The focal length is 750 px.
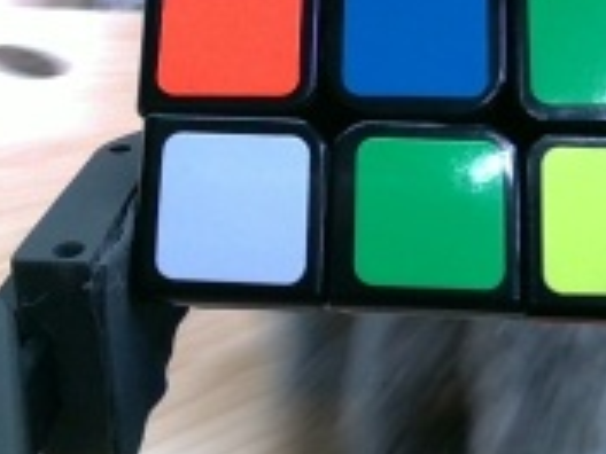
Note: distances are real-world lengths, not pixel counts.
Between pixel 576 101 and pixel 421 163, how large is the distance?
18mm

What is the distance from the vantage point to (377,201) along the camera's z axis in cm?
7.8

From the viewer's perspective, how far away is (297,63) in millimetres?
81

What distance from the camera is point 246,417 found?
0.924 feet

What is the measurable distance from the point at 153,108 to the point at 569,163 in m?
0.046

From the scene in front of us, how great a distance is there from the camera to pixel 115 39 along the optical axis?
0.555 m

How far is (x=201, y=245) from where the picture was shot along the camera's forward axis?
0.263 ft

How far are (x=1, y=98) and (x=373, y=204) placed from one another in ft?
1.297

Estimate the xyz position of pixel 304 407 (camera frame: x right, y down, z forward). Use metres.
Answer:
(0.001, 0.069, 0.296)

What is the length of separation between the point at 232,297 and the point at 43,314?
1.9 centimetres

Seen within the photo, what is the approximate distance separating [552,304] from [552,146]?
16 mm

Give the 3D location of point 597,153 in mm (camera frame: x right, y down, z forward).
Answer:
(31, -8, 77)

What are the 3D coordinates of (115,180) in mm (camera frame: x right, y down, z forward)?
(-22, -6, 89)

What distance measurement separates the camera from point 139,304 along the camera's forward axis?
0.275 feet

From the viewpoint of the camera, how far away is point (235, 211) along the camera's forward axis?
7.9 centimetres

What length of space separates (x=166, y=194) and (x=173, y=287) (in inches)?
0.39

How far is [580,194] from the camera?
0.251 ft

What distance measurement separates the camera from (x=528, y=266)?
77 mm
